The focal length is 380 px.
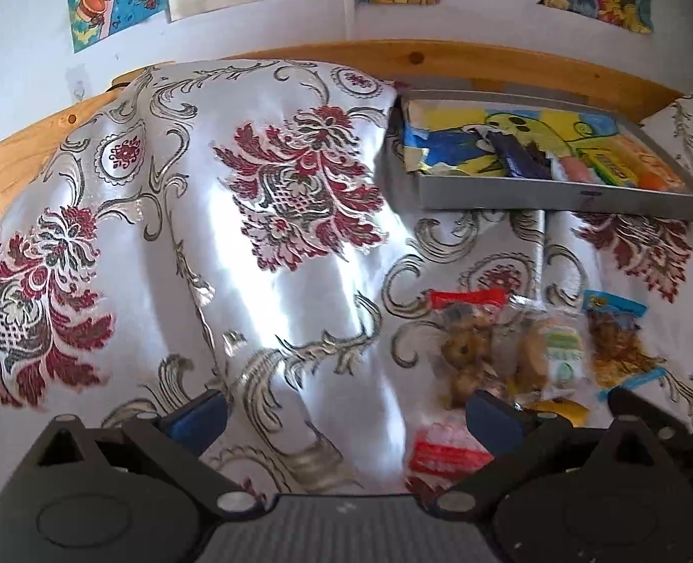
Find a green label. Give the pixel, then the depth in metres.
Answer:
(553,350), 0.210 metres

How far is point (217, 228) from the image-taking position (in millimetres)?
247

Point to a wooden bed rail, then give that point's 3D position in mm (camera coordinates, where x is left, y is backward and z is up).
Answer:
(445, 60), at (-136, -444, 310)

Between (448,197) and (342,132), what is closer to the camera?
(448,197)

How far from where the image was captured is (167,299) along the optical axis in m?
0.246

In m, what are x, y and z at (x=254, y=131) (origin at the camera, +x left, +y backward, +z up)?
(0.085, -0.324, 0.141)

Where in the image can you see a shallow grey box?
(561, 194)

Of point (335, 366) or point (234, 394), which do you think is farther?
point (335, 366)

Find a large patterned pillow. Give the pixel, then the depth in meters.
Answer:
[223,203], 0.264 meters

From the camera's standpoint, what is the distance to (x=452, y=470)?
0.190 metres

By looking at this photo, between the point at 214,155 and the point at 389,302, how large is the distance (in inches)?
7.46

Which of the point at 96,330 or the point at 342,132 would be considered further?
the point at 342,132

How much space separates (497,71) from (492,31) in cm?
9.3

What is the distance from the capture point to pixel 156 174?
10.66 inches

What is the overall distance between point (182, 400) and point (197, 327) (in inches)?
1.98

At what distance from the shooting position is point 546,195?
29.7 cm

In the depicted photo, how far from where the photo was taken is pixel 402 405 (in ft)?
0.736

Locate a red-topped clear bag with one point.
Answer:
[465,335]

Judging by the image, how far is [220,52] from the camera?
511mm

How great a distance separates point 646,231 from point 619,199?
0.045 metres

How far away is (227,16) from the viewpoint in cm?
47.3

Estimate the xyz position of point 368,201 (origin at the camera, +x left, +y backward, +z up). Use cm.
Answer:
(-1.9, -31.8, 6.9)
